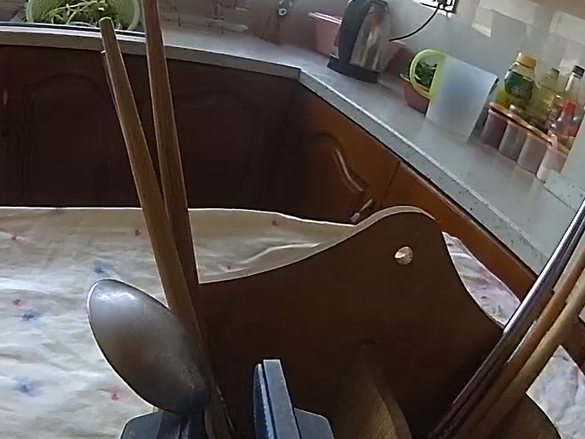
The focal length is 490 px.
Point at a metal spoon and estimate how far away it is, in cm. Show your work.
Position in the image: (146, 344)
Endpoints: (119, 376), (177, 317)
Apparent span = √((177 - 119)² + (376 - 317)²) = 83 px
Actual span ≈ 1.8 cm
Depth = focal length · actual span / apparent span = 490 · 1.8 / 83 = 10.6 cm
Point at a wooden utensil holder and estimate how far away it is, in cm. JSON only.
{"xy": [371, 317], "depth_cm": 16.8}
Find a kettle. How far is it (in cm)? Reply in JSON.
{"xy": [365, 34], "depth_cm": 117.4}
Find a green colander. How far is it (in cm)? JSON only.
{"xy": [84, 3], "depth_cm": 114.0}
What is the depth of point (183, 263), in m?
0.148
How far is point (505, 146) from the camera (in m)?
0.927
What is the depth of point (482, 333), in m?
0.175
